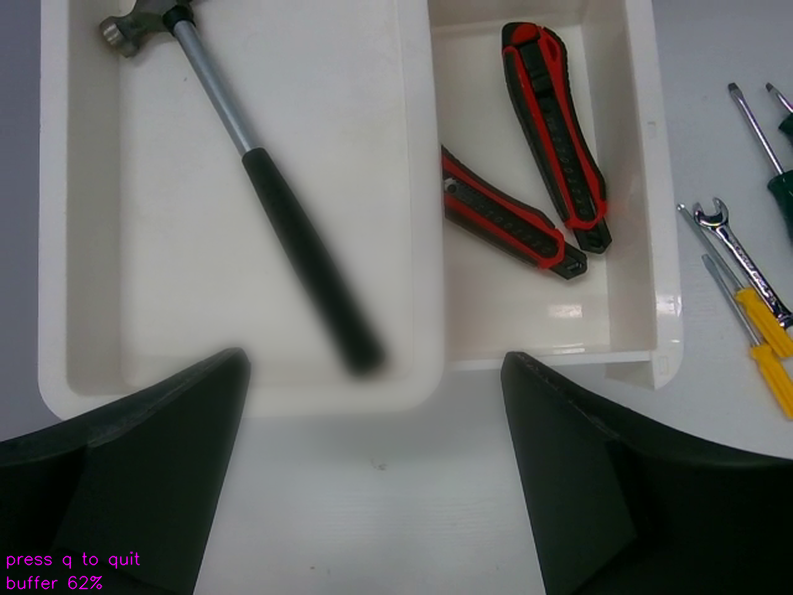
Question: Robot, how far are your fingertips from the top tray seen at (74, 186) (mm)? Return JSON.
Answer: {"estimate_mm": 195}

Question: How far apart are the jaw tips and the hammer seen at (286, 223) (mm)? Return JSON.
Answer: {"estimate_mm": 119}

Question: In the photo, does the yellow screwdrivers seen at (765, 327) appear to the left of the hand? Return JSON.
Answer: {"estimate": false}

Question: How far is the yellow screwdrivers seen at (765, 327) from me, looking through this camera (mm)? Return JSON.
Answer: {"estimate_mm": 428}

